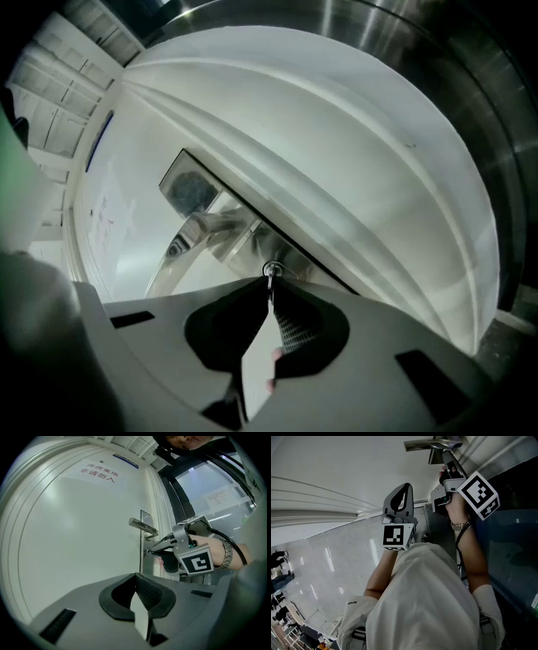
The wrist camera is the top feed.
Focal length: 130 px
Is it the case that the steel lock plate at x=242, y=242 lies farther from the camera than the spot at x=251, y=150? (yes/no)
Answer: Yes
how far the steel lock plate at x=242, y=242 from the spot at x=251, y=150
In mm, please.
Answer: 88 mm
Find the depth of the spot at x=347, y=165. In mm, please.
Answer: 86 mm
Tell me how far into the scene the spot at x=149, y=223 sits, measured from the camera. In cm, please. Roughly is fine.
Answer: 16 cm
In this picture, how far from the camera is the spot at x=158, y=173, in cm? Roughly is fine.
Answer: 16 cm
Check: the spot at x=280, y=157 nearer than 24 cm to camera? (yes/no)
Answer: Yes
